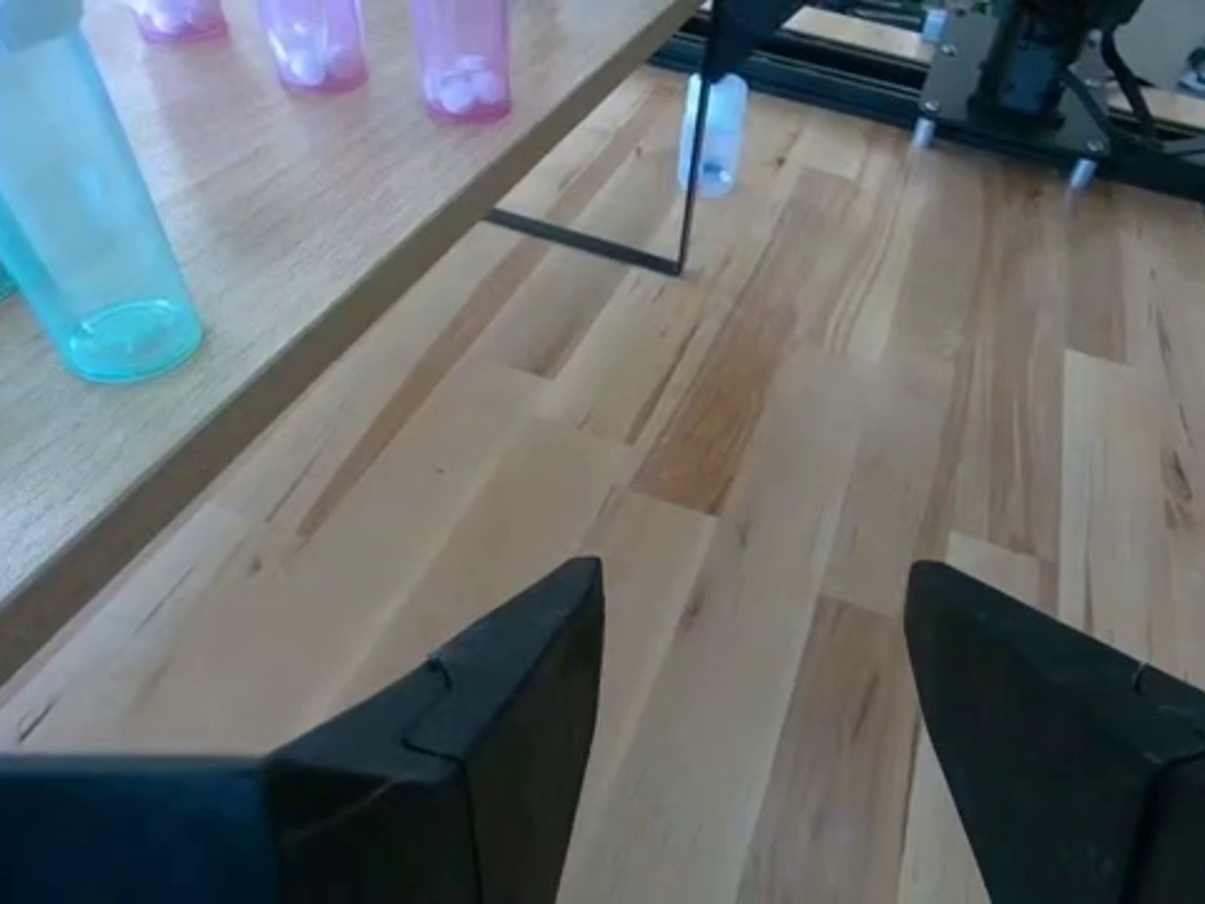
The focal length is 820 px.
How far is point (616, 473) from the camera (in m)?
0.325
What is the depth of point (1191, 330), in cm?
43.1
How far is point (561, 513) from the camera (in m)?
0.310
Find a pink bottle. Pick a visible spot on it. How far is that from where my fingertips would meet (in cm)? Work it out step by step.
Where the fingertips would meet: at (771, 600), depth ≈ 11.0 cm
Pink bottle: at (453, 46), depth ≈ 19.7 cm
Ahead = object depth - fingertip depth = 19.7 - 11.0 = 8.7 cm
Right of the fingertips ≈ -6.9 cm
Down from the fingertips ≈ -12.0 cm
Straight-line distance = √(ahead² + right² + down²) = √(8.7² + (-6.9)² + (-12.0)²) = 16.3 cm
